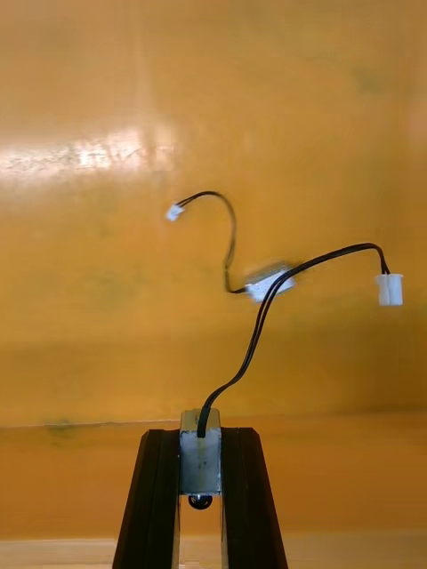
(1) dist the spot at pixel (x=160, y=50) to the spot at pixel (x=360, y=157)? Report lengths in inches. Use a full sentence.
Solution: The spot at pixel (x=360, y=157) lies at a distance from the spot at pixel (x=160, y=50) of about 4 inches.
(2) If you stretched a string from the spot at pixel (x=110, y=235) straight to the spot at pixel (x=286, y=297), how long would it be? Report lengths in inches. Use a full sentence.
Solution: The Euclidean distance from the spot at pixel (x=110, y=235) to the spot at pixel (x=286, y=297) measures 4 inches.
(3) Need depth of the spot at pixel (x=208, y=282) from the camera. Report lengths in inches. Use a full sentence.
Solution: The camera sees the spot at pixel (x=208, y=282) at a depth of 7 inches.
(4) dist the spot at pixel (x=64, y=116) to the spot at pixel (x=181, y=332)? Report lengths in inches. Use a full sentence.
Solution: The Euclidean distance from the spot at pixel (x=64, y=116) to the spot at pixel (x=181, y=332) measures 5 inches.
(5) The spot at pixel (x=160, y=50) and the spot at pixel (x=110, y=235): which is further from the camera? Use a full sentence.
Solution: In this photo, of the spot at pixel (x=160, y=50) and the spot at pixel (x=110, y=235), the more distant one is the spot at pixel (x=110, y=235).
